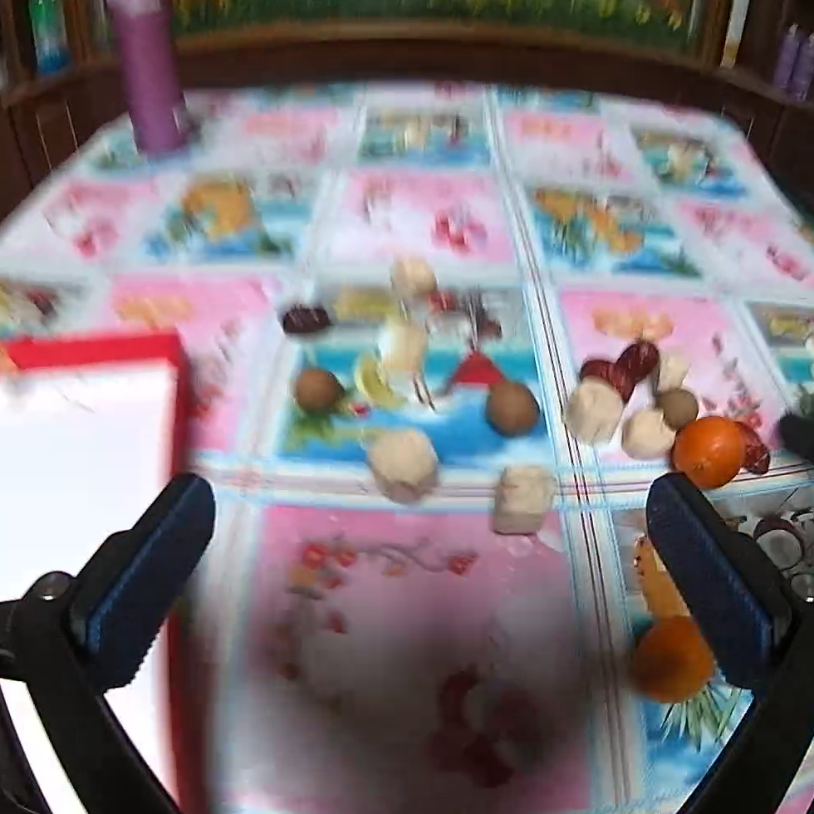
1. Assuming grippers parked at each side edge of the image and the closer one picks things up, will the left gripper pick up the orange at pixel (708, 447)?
No
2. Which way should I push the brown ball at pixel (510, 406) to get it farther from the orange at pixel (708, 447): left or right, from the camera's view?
Left
